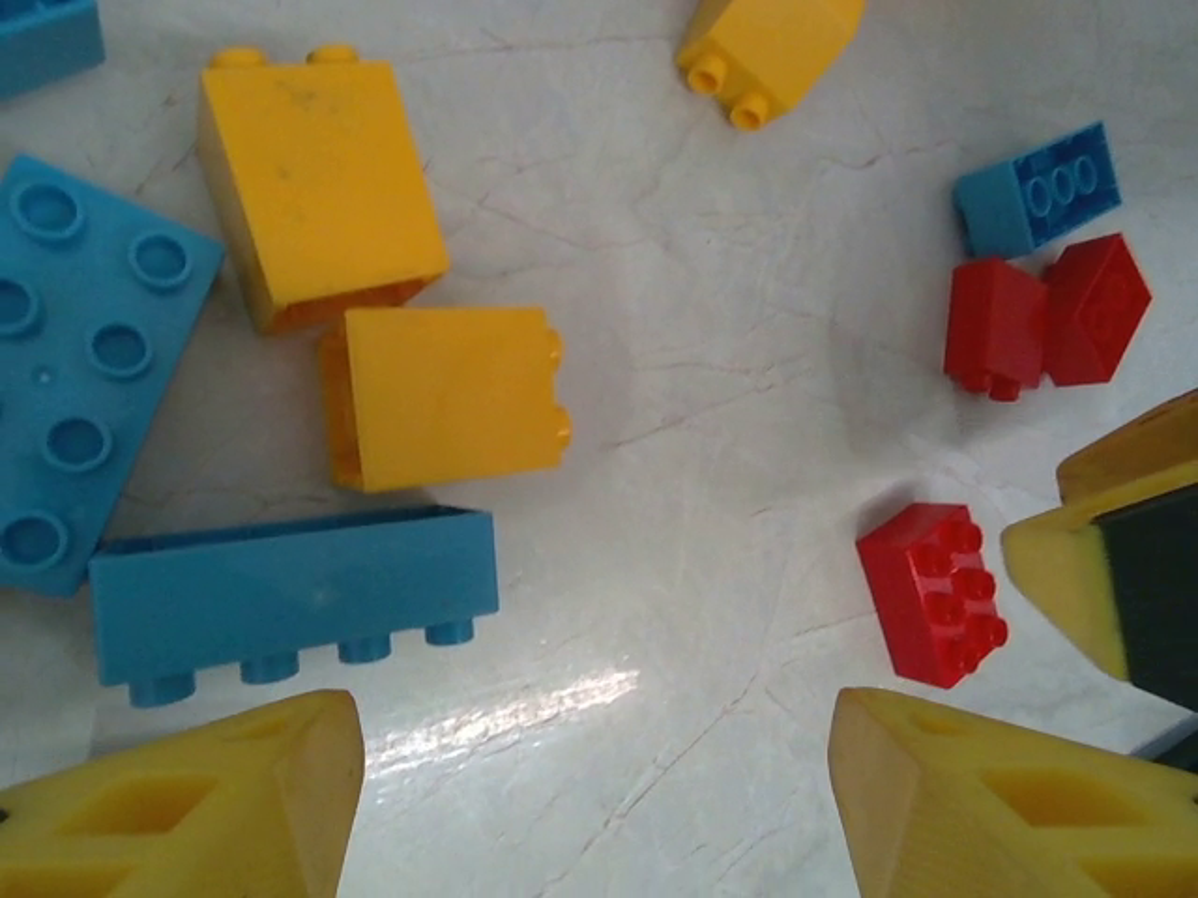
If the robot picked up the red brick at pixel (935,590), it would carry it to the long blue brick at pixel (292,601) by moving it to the left in the frame.
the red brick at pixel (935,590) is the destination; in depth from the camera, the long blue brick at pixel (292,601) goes farther
